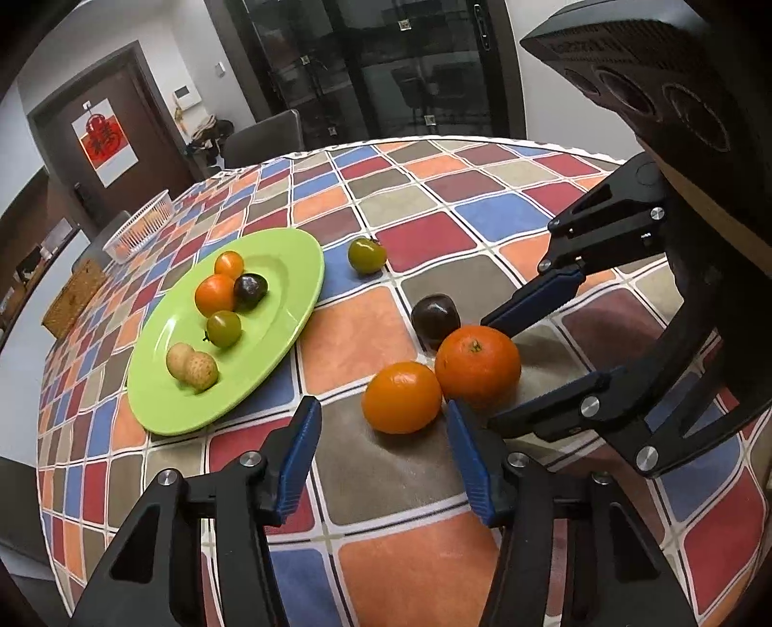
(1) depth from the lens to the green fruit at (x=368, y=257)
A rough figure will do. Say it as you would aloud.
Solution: twenty centimetres
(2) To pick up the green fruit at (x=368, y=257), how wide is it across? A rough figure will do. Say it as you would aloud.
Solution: three centimetres
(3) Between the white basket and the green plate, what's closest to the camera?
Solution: the green plate
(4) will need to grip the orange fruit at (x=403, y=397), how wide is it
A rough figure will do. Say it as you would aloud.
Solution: four centimetres
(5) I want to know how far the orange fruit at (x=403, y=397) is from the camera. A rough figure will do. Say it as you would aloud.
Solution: twelve centimetres
